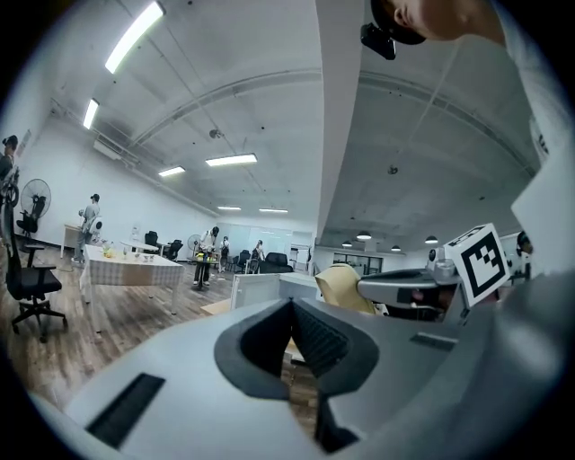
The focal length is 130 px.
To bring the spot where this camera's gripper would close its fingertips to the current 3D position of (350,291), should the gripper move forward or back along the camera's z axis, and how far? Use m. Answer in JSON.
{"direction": "forward", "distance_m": 0.067}

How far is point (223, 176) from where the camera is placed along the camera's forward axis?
4314mm

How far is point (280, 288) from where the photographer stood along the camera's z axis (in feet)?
2.95

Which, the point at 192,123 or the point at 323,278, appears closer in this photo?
the point at 323,278

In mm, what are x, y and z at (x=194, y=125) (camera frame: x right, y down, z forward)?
(-2002, -2273, 2161)

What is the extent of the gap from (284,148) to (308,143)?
59.0cm

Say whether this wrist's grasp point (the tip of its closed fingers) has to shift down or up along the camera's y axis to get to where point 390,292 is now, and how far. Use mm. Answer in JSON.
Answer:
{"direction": "down", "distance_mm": 26}

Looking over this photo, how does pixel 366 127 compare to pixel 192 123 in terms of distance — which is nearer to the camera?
pixel 366 127

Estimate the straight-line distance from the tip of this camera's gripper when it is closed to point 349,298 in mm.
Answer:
115

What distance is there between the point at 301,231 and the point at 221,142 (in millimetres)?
4331

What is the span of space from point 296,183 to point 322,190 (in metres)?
2.59

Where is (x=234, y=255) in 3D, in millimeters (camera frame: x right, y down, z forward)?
(-2237, 1113, 5569)

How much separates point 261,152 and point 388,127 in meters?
2.75

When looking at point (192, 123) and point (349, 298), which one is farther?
point (192, 123)

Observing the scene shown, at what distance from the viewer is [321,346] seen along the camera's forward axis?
64 millimetres

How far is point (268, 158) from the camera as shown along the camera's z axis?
3.28 m

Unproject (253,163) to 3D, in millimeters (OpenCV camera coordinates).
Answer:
(-925, -1875, 3512)

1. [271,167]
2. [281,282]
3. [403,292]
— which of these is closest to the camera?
[403,292]

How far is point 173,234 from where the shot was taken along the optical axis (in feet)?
13.77

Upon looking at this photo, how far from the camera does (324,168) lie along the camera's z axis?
4.532 ft

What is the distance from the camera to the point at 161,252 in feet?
11.95

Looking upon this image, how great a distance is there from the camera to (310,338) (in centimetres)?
7.5

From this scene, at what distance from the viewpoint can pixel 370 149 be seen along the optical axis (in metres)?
2.20

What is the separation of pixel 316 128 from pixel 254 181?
2834mm

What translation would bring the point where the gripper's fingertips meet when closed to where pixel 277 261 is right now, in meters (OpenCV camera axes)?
(-0.154, 0.430, 1.889)

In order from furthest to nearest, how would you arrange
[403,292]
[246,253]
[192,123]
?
[246,253], [192,123], [403,292]

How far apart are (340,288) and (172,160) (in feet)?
17.74
